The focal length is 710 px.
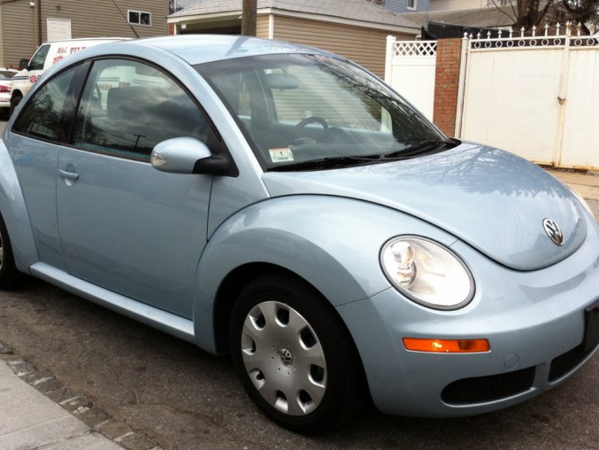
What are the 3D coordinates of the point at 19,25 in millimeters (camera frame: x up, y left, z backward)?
(7908, 11115, -27807)

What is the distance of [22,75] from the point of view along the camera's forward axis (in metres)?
18.5

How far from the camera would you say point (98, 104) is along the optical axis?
3.92 m

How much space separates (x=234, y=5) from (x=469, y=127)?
37.7 feet

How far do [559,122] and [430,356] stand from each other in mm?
9608

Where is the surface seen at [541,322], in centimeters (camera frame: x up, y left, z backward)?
(-36, -89, -262)

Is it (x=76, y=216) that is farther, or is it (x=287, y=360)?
(x=76, y=216)

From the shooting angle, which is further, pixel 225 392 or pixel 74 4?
pixel 74 4

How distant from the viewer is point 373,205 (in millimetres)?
2819

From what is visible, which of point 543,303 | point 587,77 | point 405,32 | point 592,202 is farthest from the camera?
point 405,32

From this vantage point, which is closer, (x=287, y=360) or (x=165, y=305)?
(x=287, y=360)

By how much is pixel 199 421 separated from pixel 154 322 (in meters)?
0.58

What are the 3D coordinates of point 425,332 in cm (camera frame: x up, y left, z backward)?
(-38, -45, -253)

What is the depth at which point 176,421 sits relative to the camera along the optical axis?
3.13 meters

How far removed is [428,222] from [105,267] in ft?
6.06

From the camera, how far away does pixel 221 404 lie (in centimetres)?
330

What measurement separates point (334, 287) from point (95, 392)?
1.45m

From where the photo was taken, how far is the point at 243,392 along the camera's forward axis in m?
3.42

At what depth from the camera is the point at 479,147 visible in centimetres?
394

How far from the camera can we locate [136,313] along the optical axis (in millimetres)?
3548

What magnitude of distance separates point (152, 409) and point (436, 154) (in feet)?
6.10

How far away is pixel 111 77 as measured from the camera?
12.7 feet

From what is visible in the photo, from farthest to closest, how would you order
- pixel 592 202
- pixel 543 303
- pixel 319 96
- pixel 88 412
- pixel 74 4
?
pixel 74 4 > pixel 592 202 > pixel 319 96 > pixel 88 412 > pixel 543 303
